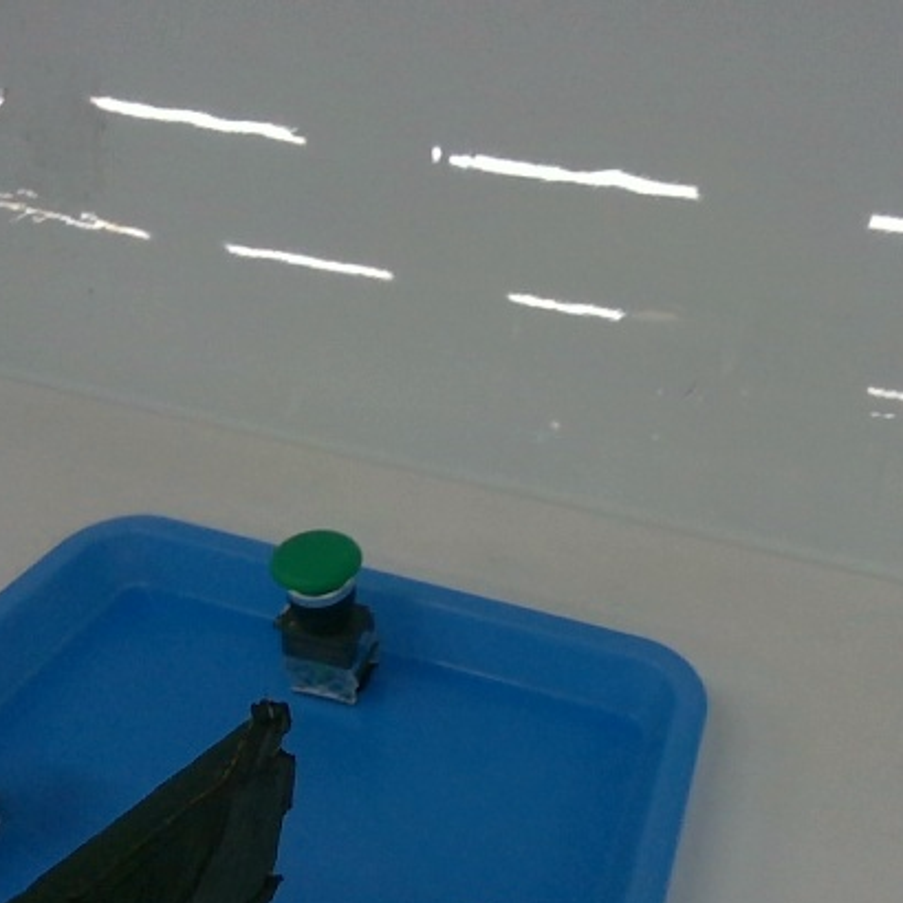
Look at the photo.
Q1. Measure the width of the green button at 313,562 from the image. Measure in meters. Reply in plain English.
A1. From the image, the width of the green button at 313,562 is estimated at 0.04 meters.

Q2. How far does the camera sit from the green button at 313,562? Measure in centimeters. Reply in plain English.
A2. The z-distance from the camera to the green button at 313,562 is 37 centimeters.

